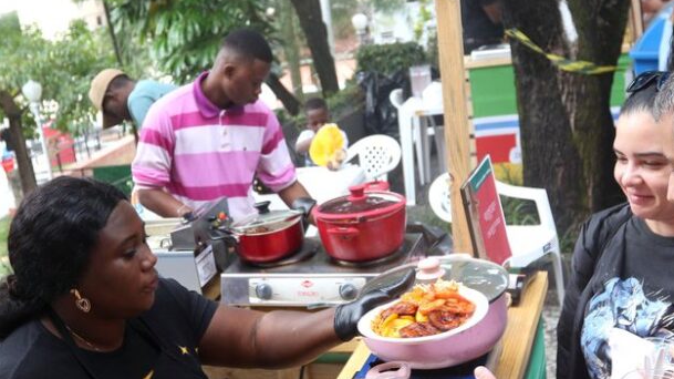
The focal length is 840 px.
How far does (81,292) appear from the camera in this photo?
76.4 inches

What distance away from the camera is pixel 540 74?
20.6 feet

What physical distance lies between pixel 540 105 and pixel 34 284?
503 cm

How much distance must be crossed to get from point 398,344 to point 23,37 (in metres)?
14.1

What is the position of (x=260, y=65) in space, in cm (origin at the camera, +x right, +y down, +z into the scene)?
(-39, -62, 424)

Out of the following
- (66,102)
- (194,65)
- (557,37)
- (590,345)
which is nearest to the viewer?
(590,345)

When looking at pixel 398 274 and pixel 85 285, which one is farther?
pixel 398 274

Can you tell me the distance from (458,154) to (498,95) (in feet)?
13.8

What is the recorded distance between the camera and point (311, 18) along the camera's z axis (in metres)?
11.8

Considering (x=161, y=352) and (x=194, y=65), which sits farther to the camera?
(x=194, y=65)

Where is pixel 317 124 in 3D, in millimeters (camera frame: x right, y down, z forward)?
(-230, -725, 9482)

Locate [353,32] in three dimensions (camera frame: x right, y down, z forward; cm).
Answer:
(27, -268, 1454)

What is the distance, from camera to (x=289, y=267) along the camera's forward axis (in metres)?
3.22

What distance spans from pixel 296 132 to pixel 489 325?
820 centimetres

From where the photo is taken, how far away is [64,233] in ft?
6.25

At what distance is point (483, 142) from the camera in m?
7.66

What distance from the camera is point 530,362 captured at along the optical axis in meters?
2.79

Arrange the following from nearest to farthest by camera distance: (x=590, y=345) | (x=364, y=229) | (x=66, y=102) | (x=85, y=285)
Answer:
1. (x=85, y=285)
2. (x=590, y=345)
3. (x=364, y=229)
4. (x=66, y=102)

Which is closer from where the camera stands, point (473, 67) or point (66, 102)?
point (473, 67)

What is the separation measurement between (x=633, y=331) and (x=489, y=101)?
17.4ft

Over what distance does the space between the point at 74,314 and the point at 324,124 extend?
7.18 m

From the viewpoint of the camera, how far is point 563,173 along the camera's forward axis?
6.46 m

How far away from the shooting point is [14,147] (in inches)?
632
